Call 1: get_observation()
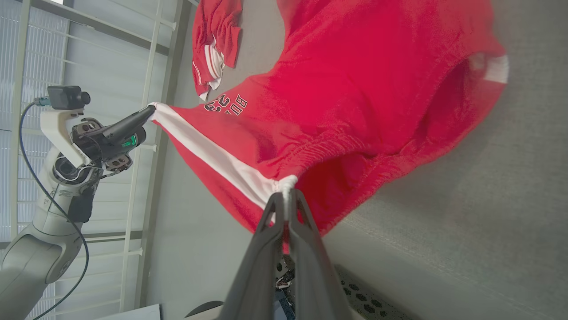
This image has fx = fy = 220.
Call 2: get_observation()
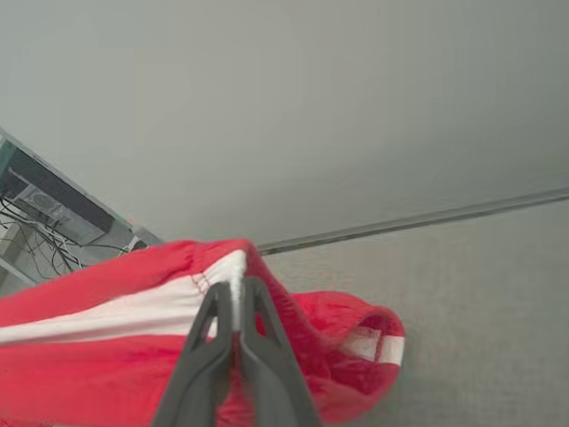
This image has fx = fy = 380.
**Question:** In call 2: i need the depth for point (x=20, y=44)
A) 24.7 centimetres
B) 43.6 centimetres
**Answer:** B)

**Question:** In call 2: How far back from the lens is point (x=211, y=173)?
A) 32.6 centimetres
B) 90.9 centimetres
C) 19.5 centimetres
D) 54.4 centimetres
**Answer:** D)

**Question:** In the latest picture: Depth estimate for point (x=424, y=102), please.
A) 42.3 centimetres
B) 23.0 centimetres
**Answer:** A)

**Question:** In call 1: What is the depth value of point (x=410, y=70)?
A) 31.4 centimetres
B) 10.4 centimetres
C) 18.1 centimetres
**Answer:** C)

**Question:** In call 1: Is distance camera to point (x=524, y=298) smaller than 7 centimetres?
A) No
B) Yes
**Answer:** A)

